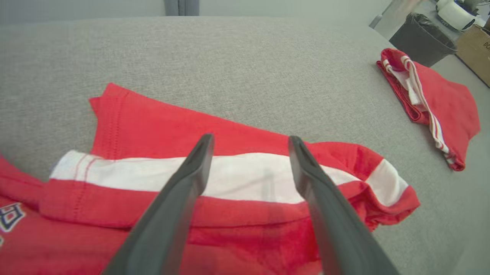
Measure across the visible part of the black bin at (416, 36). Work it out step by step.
Real span ~ 26.4 cm
Edge pixels: (402, 25), (443, 57)
Apparent span = sqrt((443 - 402)**2 + (57 - 25)**2) = 52 px
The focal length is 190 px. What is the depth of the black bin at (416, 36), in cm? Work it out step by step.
Depth = focal length * real span / apparent span = 190 * 26.4 / 52 = 96.5 cm
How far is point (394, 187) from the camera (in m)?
0.149
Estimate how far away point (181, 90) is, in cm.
20.0
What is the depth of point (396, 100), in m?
0.311
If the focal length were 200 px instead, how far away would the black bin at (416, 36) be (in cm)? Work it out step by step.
Depth = focal length * real span / apparent span = 200 * 26.4 / 52 = 101.5 cm
